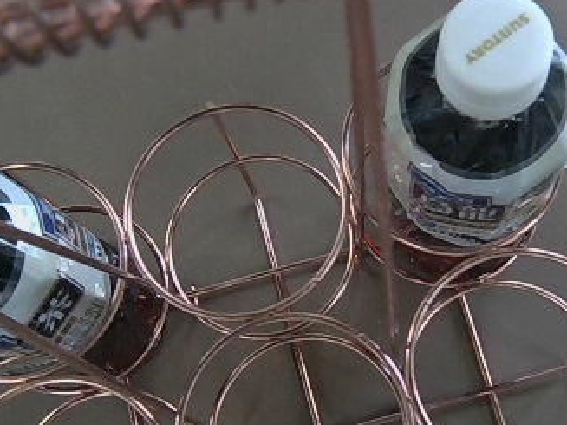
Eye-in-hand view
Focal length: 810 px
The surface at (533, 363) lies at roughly 38.9 centimeters from the camera.
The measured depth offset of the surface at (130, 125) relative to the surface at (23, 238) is 21.6 centimeters.
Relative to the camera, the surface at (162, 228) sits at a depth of 43.5 centimeters.
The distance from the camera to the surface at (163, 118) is 45.5 centimeters.
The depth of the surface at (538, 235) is 40.8 centimeters.
